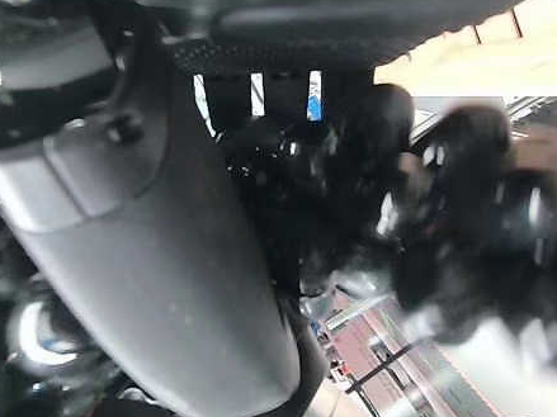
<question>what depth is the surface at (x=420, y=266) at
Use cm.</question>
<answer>Its depth is about 9.6cm.</answer>
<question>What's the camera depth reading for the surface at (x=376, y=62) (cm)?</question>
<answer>The camera is 8.8cm from the surface at (x=376, y=62).</answer>
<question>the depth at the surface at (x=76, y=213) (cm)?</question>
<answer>Roughly 5.5cm.</answer>
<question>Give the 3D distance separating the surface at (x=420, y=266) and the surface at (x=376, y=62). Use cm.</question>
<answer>It comes to 4.9cm.</answer>
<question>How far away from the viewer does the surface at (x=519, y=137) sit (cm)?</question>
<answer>It's 9.8cm away.</answer>
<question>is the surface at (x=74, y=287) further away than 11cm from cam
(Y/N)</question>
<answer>N</answer>
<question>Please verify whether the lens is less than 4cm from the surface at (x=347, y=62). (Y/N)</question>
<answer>N</answer>
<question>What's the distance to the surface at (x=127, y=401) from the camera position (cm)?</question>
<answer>Around 14.0cm.</answer>
